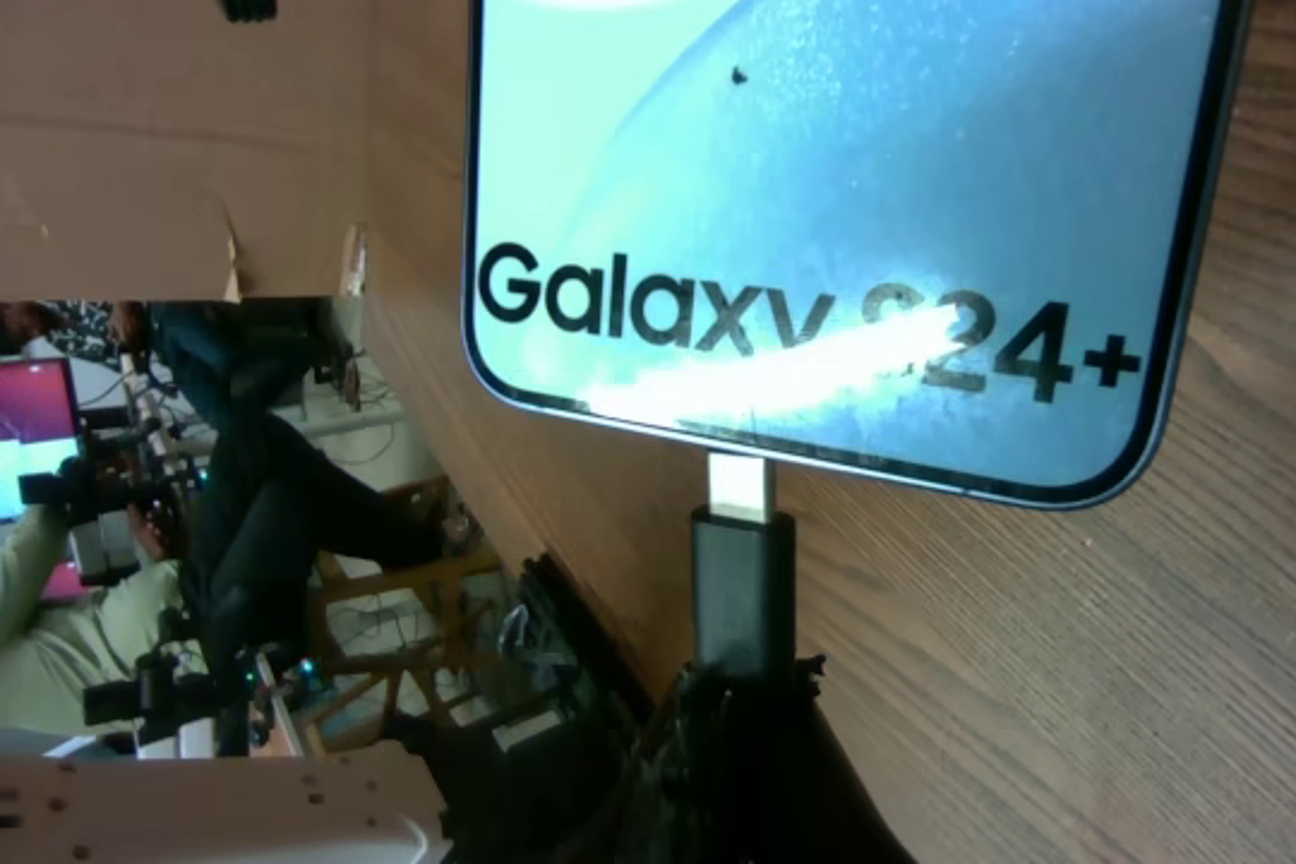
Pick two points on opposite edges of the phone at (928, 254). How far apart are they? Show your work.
Actual size ≈ 7.4 cm
Edge pixels: (466, 254), (1198, 254)
Size in pixels = 1198 - 466 = 732 px
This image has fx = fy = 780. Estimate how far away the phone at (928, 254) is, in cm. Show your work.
Distance = focal length * actual size / size in pixels = 780 * 7.4 / 732 = 7.9 cm
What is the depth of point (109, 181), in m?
0.578
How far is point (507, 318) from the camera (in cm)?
8.8
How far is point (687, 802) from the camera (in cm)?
6.2
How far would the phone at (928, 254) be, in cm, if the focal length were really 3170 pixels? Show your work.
Distance = focal length * actual size / size in pixels = 3170 * 7.4 / 732 = 32.0 cm
